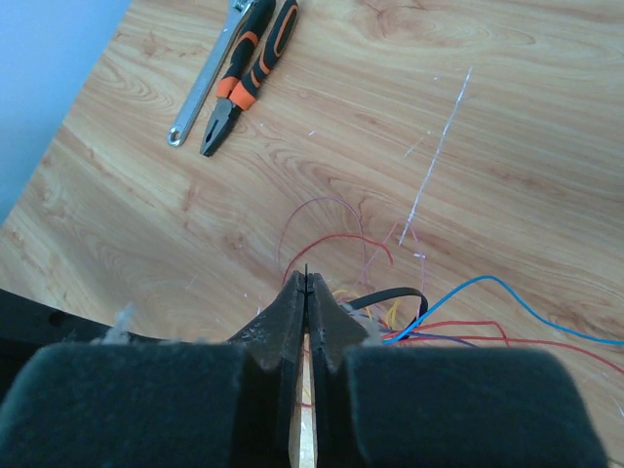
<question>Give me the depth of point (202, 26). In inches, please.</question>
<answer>19.6 inches.</answer>
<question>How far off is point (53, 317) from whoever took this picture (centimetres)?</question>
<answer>17.3 centimetres.</answer>
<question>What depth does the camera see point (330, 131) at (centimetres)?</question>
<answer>37.6 centimetres.</answer>
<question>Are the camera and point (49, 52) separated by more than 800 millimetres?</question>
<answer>No.</answer>
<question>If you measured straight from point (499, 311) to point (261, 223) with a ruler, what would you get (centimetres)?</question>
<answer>22.7 centimetres.</answer>
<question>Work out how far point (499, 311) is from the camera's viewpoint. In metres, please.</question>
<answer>0.278 metres.</answer>
